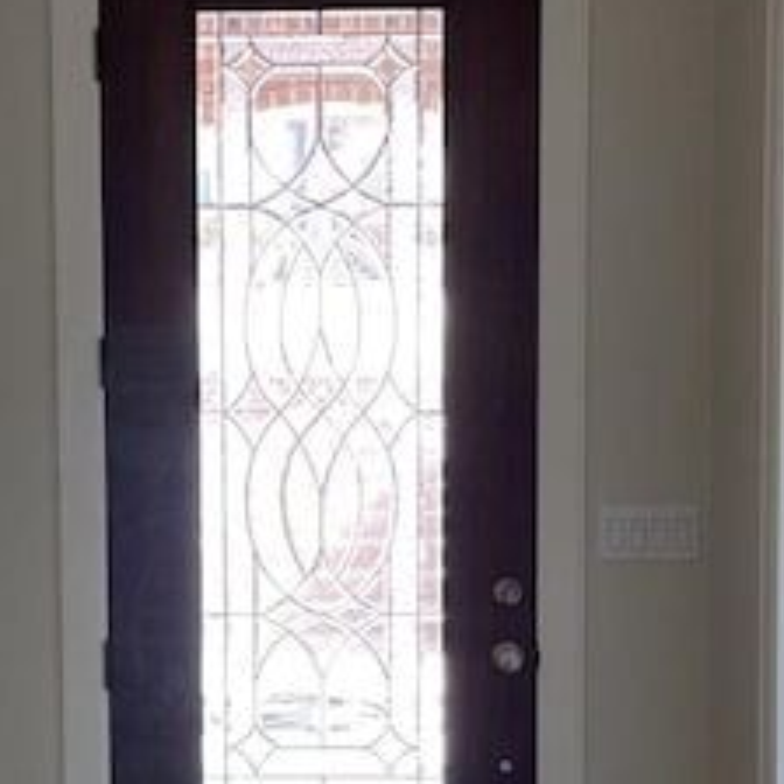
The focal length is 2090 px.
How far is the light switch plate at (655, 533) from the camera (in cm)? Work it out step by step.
Edge pixels: (597, 533), (700, 533)
Physical span ≈ 20.6 cm
Span in pixels = 700 − 597 = 103 px
Distance = focal length × physical span ÷ span in pixels = 2090 × 20.6 ÷ 103 = 418.0 cm
